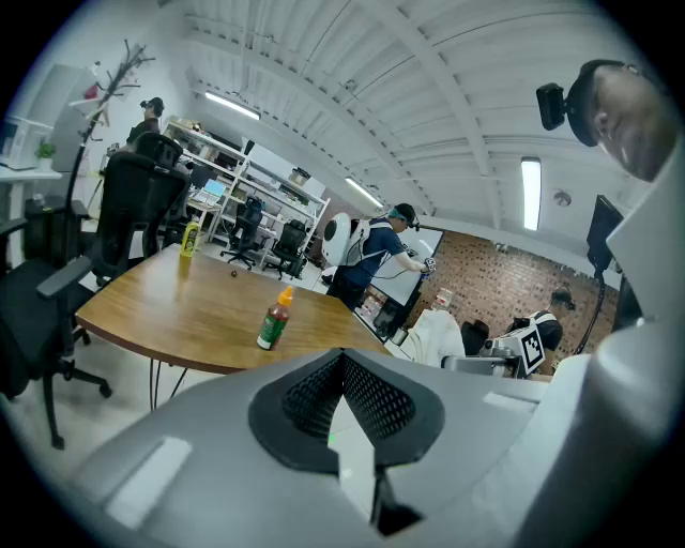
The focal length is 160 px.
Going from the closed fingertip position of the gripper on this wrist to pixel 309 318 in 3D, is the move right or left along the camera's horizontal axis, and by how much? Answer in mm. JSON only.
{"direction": "left", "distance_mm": 143}

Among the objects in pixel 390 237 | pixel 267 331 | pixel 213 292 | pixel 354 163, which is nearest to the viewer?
pixel 267 331

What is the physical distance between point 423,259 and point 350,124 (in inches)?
87.56

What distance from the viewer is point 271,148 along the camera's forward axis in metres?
3.198

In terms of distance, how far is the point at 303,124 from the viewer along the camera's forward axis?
253.8 cm

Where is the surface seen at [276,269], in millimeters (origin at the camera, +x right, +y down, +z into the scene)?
(-1397, -41, 3314)

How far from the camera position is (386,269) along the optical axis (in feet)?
6.393

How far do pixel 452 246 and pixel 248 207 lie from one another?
12.577 feet

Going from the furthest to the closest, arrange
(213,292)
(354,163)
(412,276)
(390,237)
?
(354,163) → (412,276) → (390,237) → (213,292)

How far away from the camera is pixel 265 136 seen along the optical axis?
288.0 centimetres

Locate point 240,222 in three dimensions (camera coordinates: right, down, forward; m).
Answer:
(-1.607, -0.776, 2.254)

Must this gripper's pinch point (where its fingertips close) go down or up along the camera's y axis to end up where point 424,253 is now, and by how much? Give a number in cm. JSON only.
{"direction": "up", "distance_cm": 24.6}

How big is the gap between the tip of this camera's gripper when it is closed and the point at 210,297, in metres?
0.530

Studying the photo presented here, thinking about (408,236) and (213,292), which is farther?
(408,236)

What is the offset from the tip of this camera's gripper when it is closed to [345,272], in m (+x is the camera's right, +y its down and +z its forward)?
(0.019, -0.042, 1.250)

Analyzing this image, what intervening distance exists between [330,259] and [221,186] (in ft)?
8.152

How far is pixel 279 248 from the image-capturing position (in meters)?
3.146

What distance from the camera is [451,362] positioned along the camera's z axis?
0.663 feet

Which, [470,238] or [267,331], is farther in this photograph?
[470,238]

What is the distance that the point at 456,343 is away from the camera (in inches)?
8.72

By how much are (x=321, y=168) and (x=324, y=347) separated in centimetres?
449.1

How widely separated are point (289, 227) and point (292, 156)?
1.995 metres

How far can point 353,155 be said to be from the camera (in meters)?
3.044

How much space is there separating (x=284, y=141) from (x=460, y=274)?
4.772 metres

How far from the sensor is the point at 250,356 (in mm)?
328

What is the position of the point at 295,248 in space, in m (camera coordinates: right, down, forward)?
(-0.976, -0.472, 3.330)

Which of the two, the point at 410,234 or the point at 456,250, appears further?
the point at 456,250
